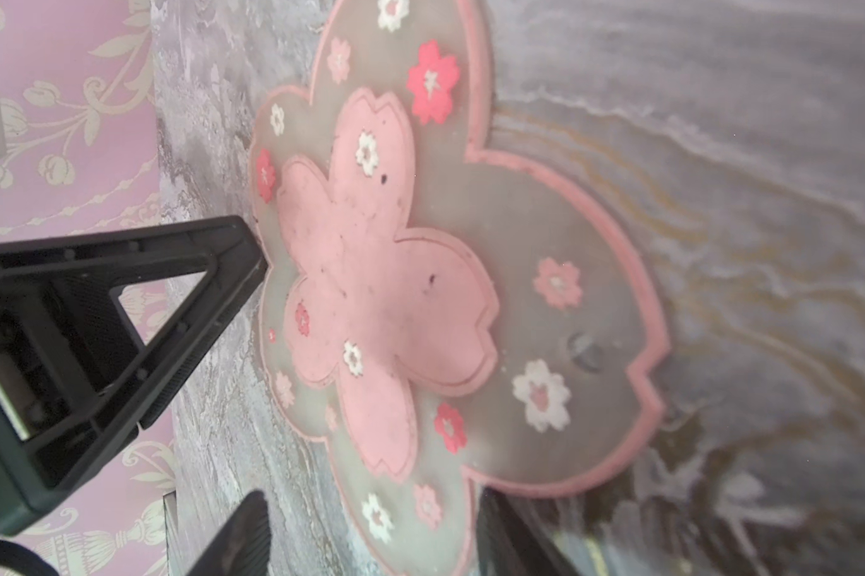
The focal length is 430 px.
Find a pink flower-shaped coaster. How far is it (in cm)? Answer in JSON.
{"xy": [461, 337], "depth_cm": 9.5}
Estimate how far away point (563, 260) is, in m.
0.075
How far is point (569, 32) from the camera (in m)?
0.070
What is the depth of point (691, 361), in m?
0.061
